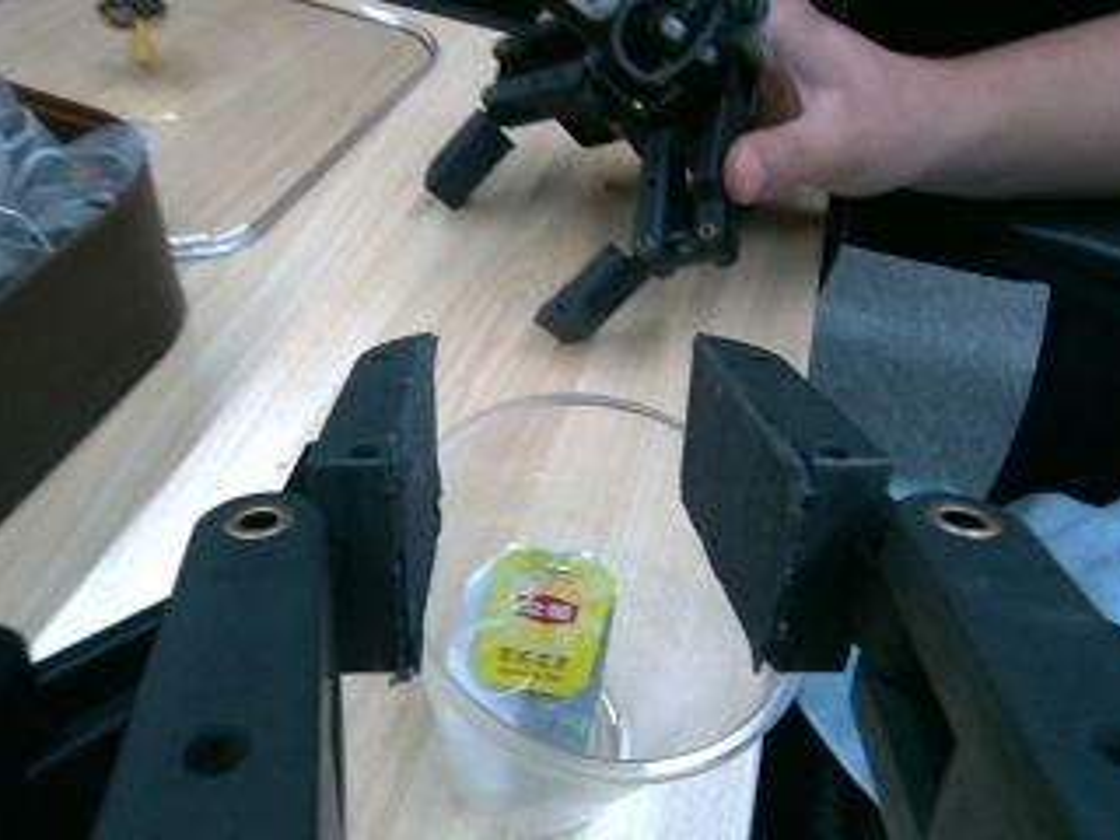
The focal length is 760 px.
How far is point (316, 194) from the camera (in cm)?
34.1
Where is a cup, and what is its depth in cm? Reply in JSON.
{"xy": [554, 761], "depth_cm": 11.1}
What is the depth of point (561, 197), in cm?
35.9
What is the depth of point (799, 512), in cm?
8.0
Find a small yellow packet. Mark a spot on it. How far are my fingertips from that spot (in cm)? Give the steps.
Where the fingertips would meet: at (579, 433), depth: about 11.2 cm
Small yellow packet: at (551, 589), depth: about 17.1 cm
Ahead = object depth - fingertip depth = 17.1 - 11.2 = 5.9 cm
Right of the fingertips: about -0.1 cm
Down from the fingertips: about 3.6 cm
Distance = sqrt(ahead^2 + right^2 + down^2) = sqrt(5.9^2 + (-0.1)^2 + 3.6^2) = 6.9 cm
